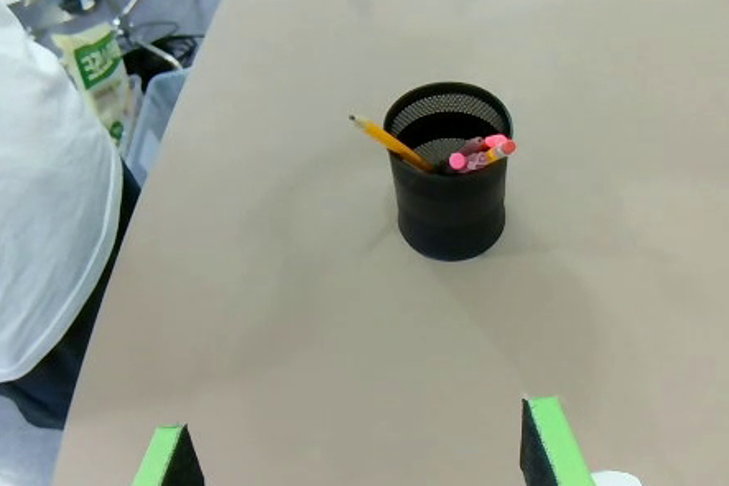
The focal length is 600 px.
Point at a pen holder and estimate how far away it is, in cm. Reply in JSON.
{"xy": [451, 214], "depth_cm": 38.7}
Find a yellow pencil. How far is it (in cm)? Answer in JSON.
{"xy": [377, 132], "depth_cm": 36.0}
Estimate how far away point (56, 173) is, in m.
0.513
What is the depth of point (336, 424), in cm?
38.7
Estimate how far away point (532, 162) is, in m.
0.467
